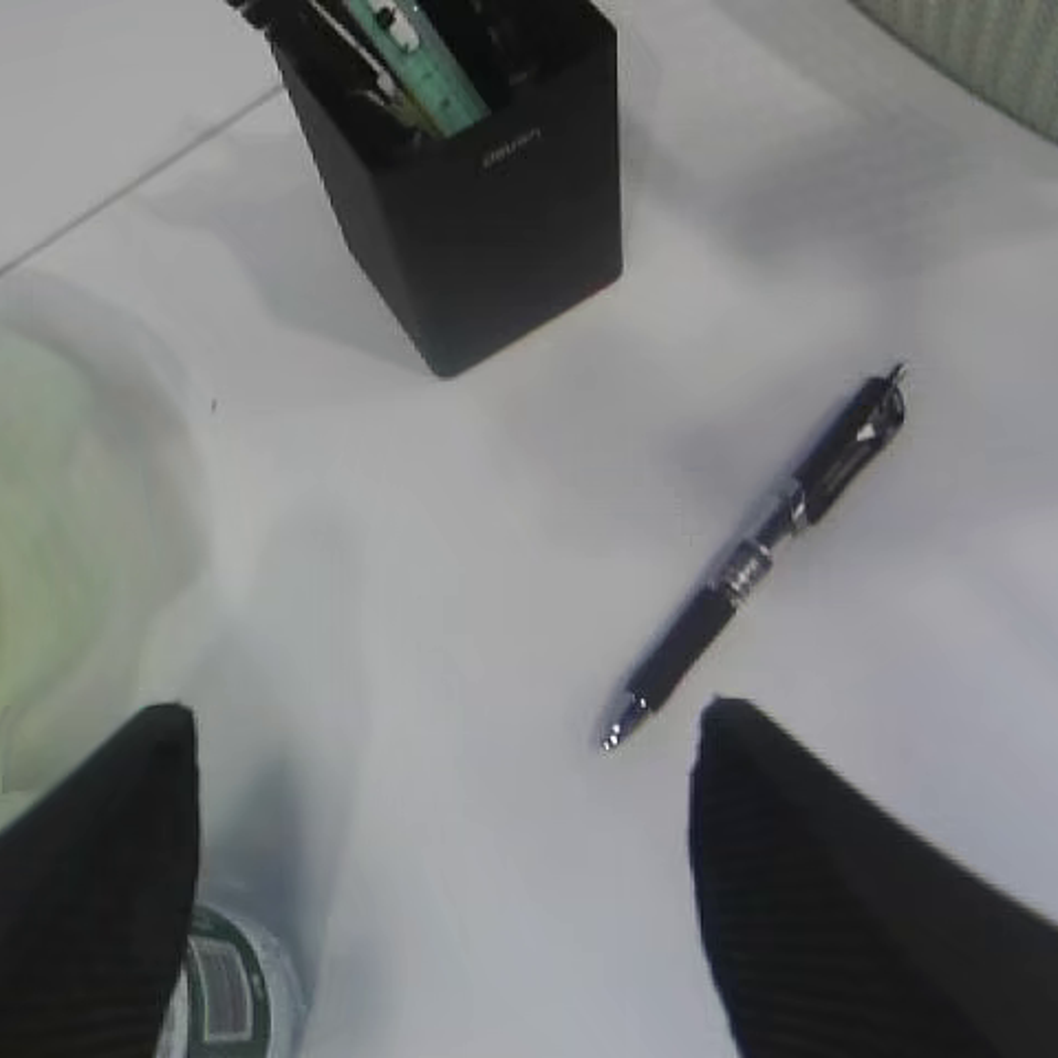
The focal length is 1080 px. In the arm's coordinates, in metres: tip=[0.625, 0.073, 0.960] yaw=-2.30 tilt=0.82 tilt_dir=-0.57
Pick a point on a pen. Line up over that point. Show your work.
Pen: pixel (858, 435)
Where the gripper would land: (553, 915)
Gap right in the picture ≈ 0.097 m
Gap up in the picture ≈ 0.131 m
Picture right, in the arm's axes = (cos(yaw), sin(yaw)) = (cos(-2.30), sin(-2.30)) = (-0.666, -0.746)
Picture up, in the arm's axes = (-sin(yaw), cos(yaw)) = (0.746, -0.666)
Move = gap right * picture right + gap up * picture up = 0.097 * (-0.666, -0.746) + 0.131 * (0.746, -0.666) = (0.033, -0.160) m
New position = tip + move = (0.625, 0.073) + (0.033, -0.160) = (0.658, -0.087) m
Distance to move = sqrt(0.033^2 + (-0.160)^2) = 0.163 m
Lined up before moving (within 0.02 m)? 0.163 >= 0.02, so no
